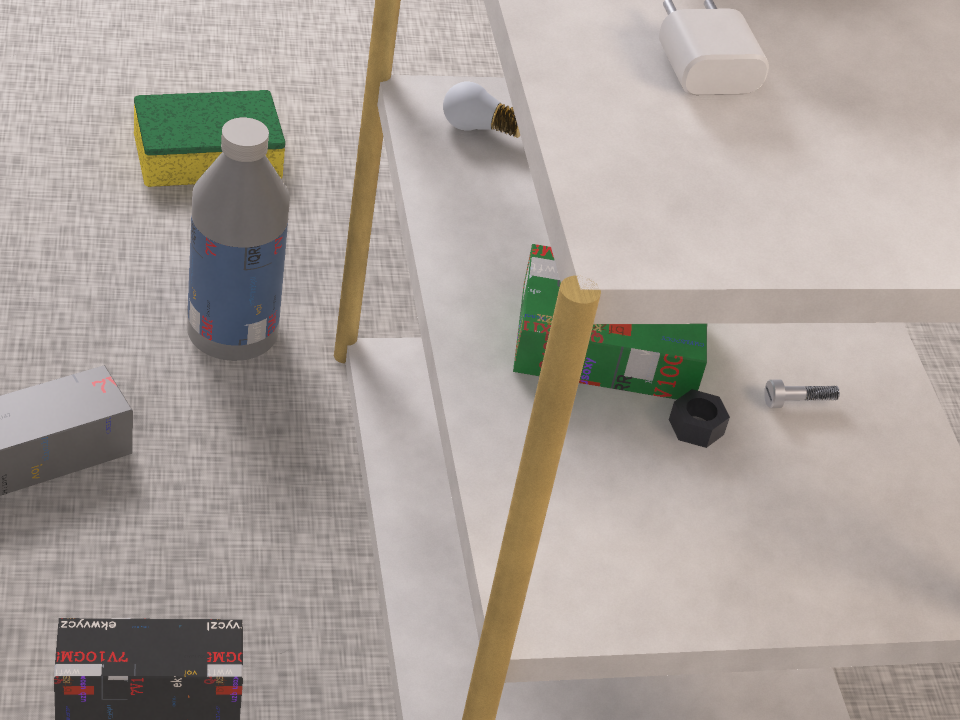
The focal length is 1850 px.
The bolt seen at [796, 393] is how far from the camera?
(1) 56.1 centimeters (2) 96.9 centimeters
2
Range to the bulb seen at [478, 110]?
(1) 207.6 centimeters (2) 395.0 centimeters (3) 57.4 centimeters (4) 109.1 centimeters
4
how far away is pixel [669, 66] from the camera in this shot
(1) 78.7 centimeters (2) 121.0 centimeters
1
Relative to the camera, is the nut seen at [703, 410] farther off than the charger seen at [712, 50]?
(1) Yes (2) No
1
